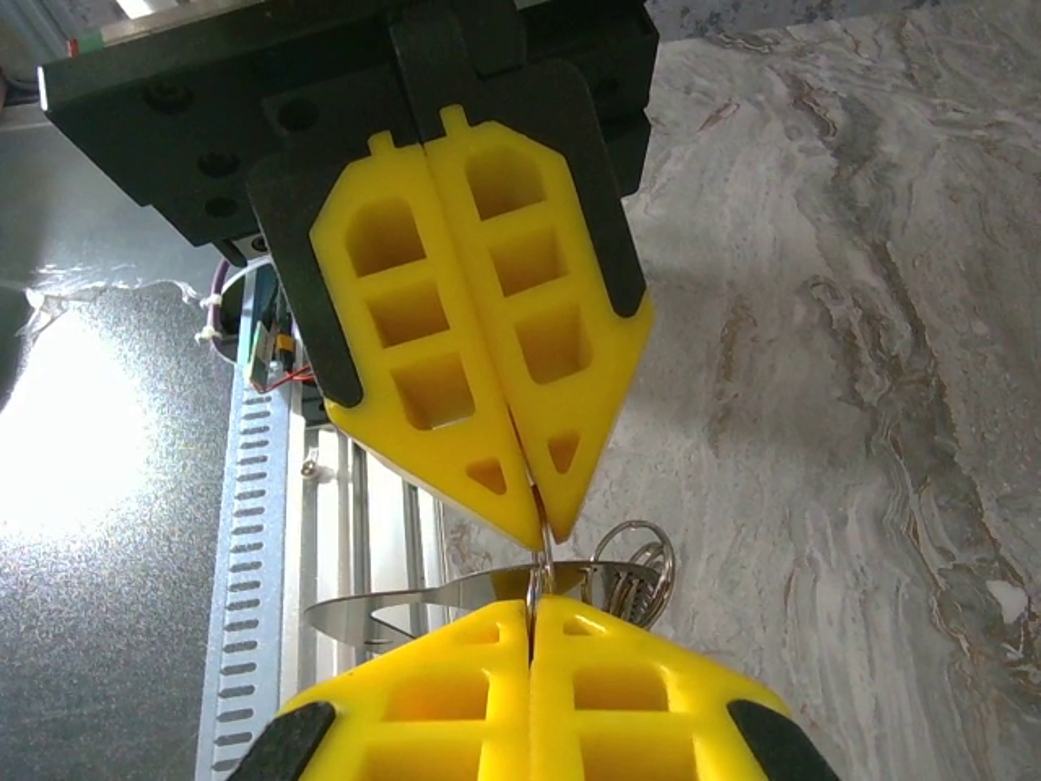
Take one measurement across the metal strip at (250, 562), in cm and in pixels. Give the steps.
Physical size ≈ 3.9 cm
Endpoints: (217, 559), (282, 565)
Size in the image = sqrt((282 - 217)^2 + (565 - 559)^2) = 65 px
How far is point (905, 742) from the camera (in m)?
0.30
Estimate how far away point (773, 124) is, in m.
0.53
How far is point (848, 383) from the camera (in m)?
0.40
